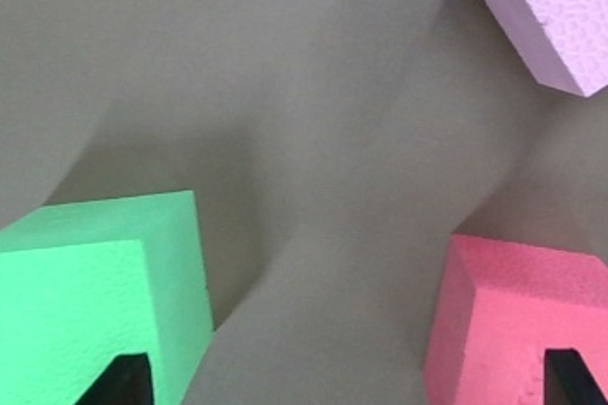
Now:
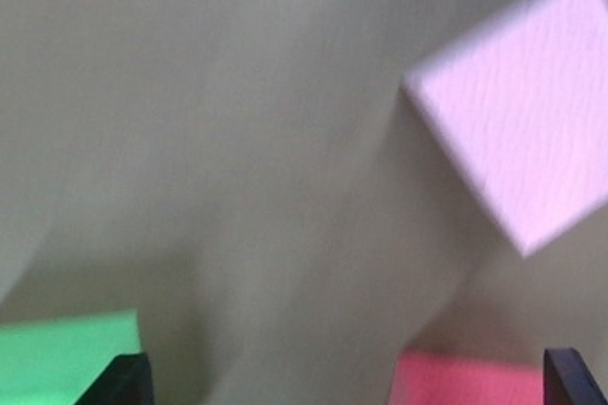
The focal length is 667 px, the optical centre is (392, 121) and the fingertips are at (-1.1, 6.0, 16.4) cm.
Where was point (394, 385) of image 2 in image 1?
[447, 265]
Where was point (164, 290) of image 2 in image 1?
[220, 166]
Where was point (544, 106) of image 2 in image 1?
out of view
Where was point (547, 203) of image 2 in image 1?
out of view
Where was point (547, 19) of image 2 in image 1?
out of view
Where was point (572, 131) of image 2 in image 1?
out of view
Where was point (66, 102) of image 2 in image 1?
out of view
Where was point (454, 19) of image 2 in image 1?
out of view
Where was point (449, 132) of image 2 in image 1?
out of view
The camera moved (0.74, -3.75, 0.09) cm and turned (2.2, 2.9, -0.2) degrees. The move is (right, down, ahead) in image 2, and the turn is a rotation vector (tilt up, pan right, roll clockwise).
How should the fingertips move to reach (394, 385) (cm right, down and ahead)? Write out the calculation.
Same point in image 1: (447, 265)
Lens distortion: small
With the camera's turn undone = (447, 265) rotated by (-2.2, -2.9, 0.2) degrees = (413, 292)
Disparity in y = 292 - 385 = -93 px
Pixels from centre = 292 - 121 = 171 px
Depth = (focal length * move down - pixels from centre * move ahead) / disparity = (667 * (-3.75) - 171 * 0.09) / (-93) = (-2501.25 - 15.39) / (-93) = -2516.64 / (-93) = 27.1 cm
Right of the camera = (x - centre x) * depth / focal length = (394 - 392) * 27.1 / 667 = 0.1 cm
Down from the camera = (y - centre y) * depth / focal length = (385 - 121) * 27.1 / 667 = 10.7 cm
Offset = (right, down, depth) - fingertips = (0.1, 10.7, 27.1) - (-1.1, 6.0, 16.4) = (1.2, 4.7, 10.7) cm
If I closed now, would that point be between the fingertips? no
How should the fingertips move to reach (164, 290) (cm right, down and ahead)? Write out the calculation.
Same point in image 1: (220, 166)
Lens distortion: small
With the camera's turn undone = (220, 166) rotated by (-2.2, -2.9, 0.2) degrees = (183, 192)
Disparity in y = 192 - 290 = -98 px
Pixels from centre = 192 - 121 = 71 px
Depth = (focal length * move down - pixels from centre * move ahead) / disparity = (667 * (-3.75) - 71 * 0.09) / (-98) = (-2501.25 - 6.39) / (-98) = -2507.64 / (-98) = 25.6 cm
Right of the camera = (x - centre x) * depth / focal length = (164 - 392) * 25.6 / 667 = -8.8 cm
Down from the camera = (y - centre y) * depth / focal length = (290 - 121) * 25.6 / 667 = 6.5 cm
Offset = (right, down, depth) - fingertips = (-8.8, 6.5, 25.6) - (-1.1, 6.0, 16.4) = (-7.7, 0.5, 9.2) cm
If I closed now, would that point be between the fingertips? no
